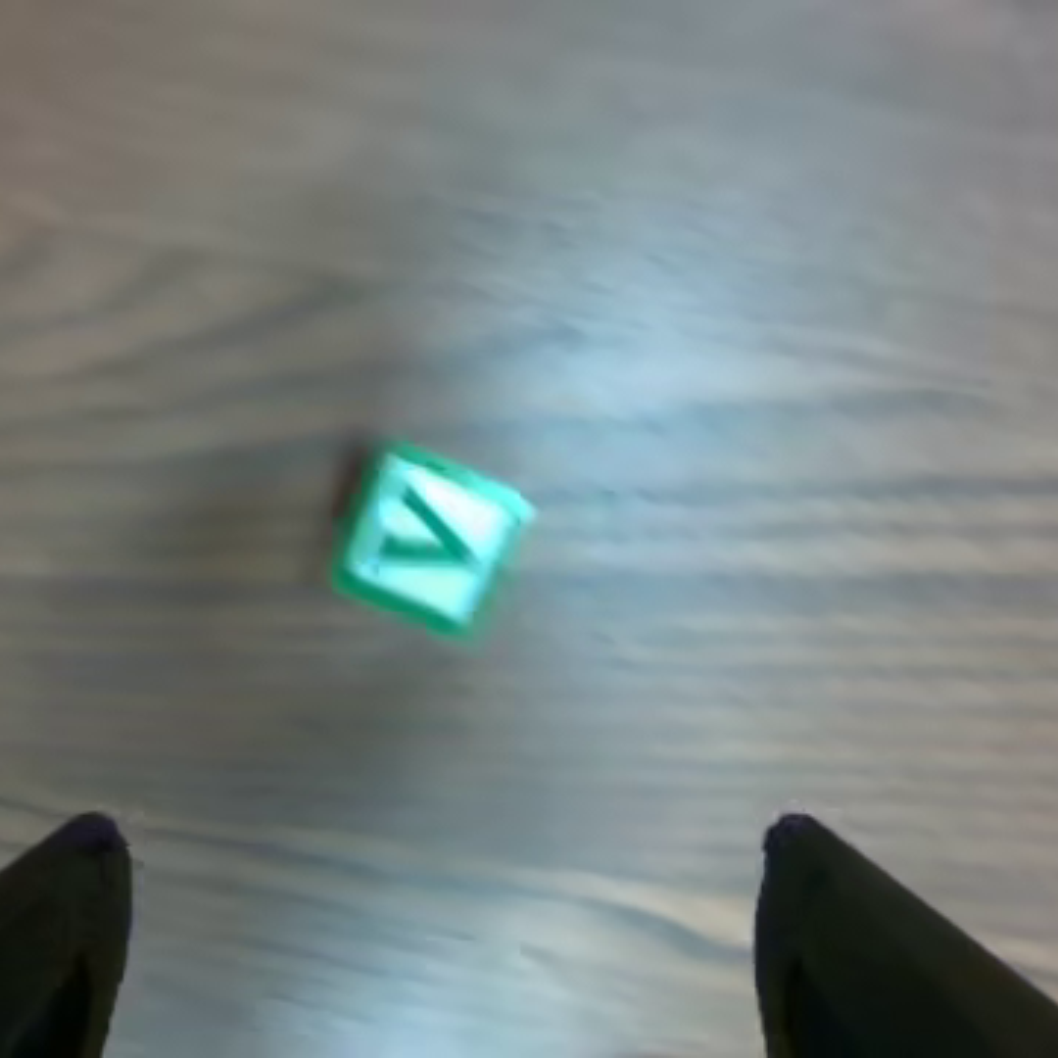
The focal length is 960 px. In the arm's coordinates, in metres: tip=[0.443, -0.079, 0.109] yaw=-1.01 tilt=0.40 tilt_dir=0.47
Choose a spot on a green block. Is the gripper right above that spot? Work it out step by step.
Green block: at (433, 542)
Going straight down, the gripper lands at: (404, 656)
Gap right in the picture ≈ 0.004 m
Gap up in the picture ≈ 0.027 m
Picture right, in the arm's axes = (cos(yaw), sin(yaw)) = (cos(-1.01), sin(-1.01)) = (0.532, -0.847)
Picture up, in the arm's axes = (-sin(yaw), cos(yaw)) = (0.847, 0.532)
Move = gap right * picture right + gap up * picture up = 0.004 * (0.532, -0.847) + 0.027 * (0.847, 0.532) = (0.025, 0.011) m
Goal = tip + move = (0.443, -0.079) + (0.025, 0.011) = (0.468, -0.068) m
Length of the move = sqrt(0.025^2 + 0.011^2) = 0.027 m
Lined up (within 0.02 m)? 0.027 >= 0.02, so no
